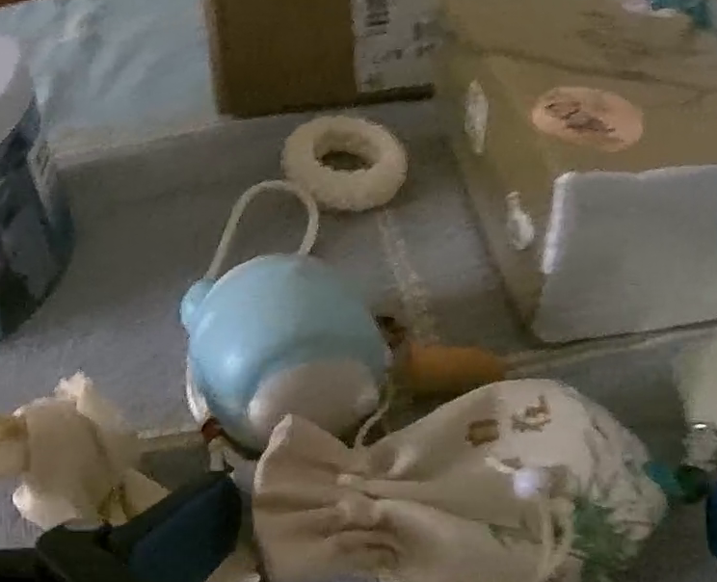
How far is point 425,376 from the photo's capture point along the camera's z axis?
7.07 inches

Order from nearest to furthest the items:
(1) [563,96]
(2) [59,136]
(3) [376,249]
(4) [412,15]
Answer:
1. (1) [563,96]
2. (3) [376,249]
3. (4) [412,15]
4. (2) [59,136]

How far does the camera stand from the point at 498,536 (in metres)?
0.12

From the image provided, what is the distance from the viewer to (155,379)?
7.71 inches

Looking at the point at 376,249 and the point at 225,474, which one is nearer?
the point at 225,474

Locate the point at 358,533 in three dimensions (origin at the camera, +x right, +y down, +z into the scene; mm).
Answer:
(-1, 44, 125)

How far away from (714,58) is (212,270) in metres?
0.18

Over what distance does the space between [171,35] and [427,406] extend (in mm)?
268

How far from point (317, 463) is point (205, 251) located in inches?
4.69

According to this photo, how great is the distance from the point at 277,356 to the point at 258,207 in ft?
0.36

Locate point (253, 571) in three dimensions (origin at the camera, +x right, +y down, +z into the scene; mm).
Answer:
(-24, 59, 144)

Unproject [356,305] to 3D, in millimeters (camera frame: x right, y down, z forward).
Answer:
(-1, 3, 168)

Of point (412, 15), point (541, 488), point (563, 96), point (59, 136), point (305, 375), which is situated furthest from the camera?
point (59, 136)

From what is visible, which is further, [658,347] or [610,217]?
[658,347]

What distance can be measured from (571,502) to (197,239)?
6.14 inches

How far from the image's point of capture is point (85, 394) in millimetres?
144

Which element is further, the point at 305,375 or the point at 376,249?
the point at 376,249

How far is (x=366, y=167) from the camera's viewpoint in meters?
0.26

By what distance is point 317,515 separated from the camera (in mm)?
125

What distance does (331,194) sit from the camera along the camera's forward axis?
238 millimetres

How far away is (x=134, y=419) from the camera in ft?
0.61

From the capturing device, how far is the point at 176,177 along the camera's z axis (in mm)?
263

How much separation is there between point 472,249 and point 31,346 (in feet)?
0.47
